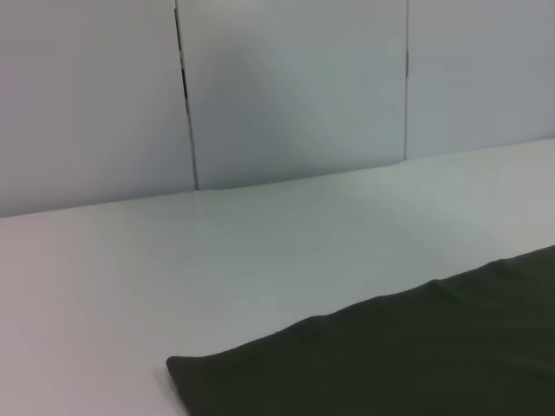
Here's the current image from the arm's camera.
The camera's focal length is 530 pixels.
Prompt: Estimate depth: pixel (x=59, y=131). I need it in cm. Number only.
Response: 76.4

Prompt: How much distance separates the camera from pixel (x=224, y=349) (cm)? Number only.
Response: 42.4

Prompt: So how far is pixel (x=224, y=349) from pixel (x=96, y=111) (cm)? Number only.
Response: 48.1

Prompt: Check which of pixel (x=466, y=133) and pixel (x=280, y=340) is farther from the camera.
Response: pixel (x=466, y=133)

Prompt: Work out how far pixel (x=55, y=196) is from the camera's viewpoint. I need it in cm. Number only.
Response: 79.1

Prompt: is pixel (x=155, y=261) nearer to camera compared to pixel (x=96, y=111)
Reply YES or NO.
Response: YES

